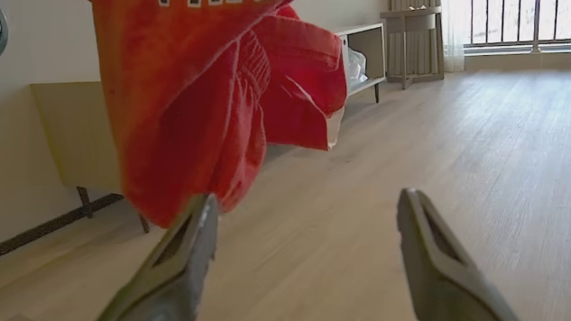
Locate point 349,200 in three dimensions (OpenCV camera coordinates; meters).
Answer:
(0.212, 0.131, 1.465)

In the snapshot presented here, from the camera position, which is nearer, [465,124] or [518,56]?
[465,124]

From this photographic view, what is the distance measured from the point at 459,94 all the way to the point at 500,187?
51.62 inches

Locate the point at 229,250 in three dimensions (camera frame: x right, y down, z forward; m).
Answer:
(-0.153, 0.249, 1.267)

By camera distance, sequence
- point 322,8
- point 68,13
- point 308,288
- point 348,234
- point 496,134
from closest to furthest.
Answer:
point 308,288, point 348,234, point 68,13, point 496,134, point 322,8

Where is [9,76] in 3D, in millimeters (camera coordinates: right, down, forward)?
(-854, -262, 1388)

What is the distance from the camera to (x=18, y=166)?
144.9 centimetres

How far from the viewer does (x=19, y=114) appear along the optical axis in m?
1.430

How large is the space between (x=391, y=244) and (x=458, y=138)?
0.879 metres

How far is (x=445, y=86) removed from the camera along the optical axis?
9.196 ft

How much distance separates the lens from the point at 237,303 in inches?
41.06

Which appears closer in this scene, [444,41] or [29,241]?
[29,241]

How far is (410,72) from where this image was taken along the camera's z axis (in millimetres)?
3072

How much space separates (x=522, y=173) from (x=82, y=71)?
5.086ft

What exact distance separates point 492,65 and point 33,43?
284.7cm

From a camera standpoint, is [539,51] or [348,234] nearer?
[348,234]

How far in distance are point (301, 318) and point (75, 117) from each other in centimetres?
93.0

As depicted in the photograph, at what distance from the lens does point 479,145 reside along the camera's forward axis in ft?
5.790

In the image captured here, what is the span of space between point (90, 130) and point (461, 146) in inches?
53.74

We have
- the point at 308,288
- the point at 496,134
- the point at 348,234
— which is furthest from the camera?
the point at 496,134

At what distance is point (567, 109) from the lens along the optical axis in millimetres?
2031

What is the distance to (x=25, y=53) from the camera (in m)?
1.414

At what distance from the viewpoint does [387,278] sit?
3.456 ft
